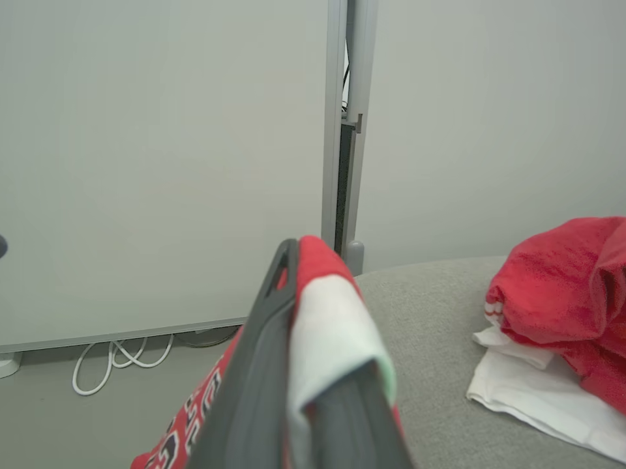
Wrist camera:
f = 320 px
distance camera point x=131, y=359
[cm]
68.1 centimeters
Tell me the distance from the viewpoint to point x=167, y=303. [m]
0.647 meters
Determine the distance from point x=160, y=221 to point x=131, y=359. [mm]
343 millimeters
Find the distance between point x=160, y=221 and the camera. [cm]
56.6 centimeters
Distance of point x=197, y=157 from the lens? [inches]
20.9 inches
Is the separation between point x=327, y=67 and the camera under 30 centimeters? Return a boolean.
false
